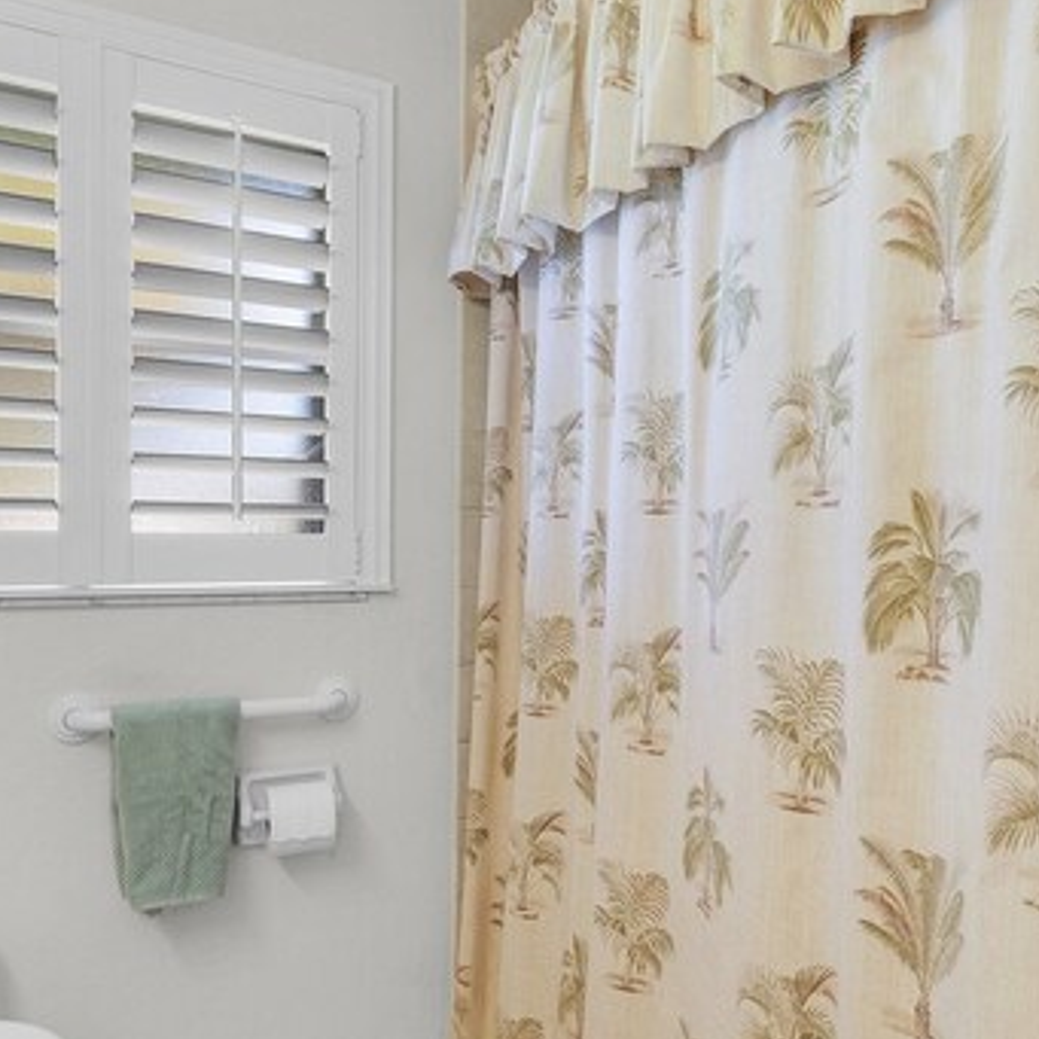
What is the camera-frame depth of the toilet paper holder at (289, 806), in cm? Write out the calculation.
Edges: (237, 811), (341, 811)
Physical size parallel to the image plane ~ 19.4 cm
Apparent size = 341 - 237 = 104 px
Focal length ~ 920 px
Distance = focal length * physical size / apparent size = 920 * 19.4 / 104 = 171.6 cm
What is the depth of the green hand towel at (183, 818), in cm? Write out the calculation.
Edges: (174, 700), (182, 906)
Physical size parallel to the image plane ~ 36.1 cm
Apparent size = sqrt((182 - 174)**2 + (906 - 700)**2) = 206 px
Distance = focal length * physical size / apparent size = 920 * 36.1 / 206 = 161.2 cm
